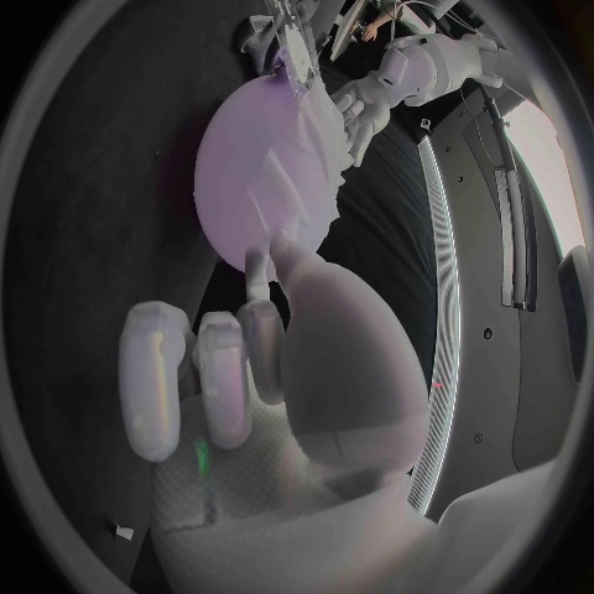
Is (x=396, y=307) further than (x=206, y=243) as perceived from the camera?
Yes

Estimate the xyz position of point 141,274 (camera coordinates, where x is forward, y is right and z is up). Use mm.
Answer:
(122, -144, 17)

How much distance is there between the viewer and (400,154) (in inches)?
44.76

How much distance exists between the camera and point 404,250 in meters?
0.97

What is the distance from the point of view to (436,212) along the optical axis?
3.878 feet

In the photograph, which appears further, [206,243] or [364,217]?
[364,217]

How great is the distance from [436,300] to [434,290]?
66 millimetres

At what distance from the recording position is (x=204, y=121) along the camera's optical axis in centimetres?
11.6

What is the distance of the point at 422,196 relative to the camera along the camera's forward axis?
116.6cm

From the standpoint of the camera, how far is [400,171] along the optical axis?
1084 mm

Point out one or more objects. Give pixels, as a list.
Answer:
- balloon (253, 175)

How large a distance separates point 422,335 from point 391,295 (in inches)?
16.54

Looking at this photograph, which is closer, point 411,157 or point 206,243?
point 206,243

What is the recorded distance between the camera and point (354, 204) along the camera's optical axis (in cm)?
86.6

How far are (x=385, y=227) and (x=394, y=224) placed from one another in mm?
104

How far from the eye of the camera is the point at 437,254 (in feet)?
3.67

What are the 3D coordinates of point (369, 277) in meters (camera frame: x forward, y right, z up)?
(0.849, 0.425, 0.079)

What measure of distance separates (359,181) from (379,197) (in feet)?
0.55
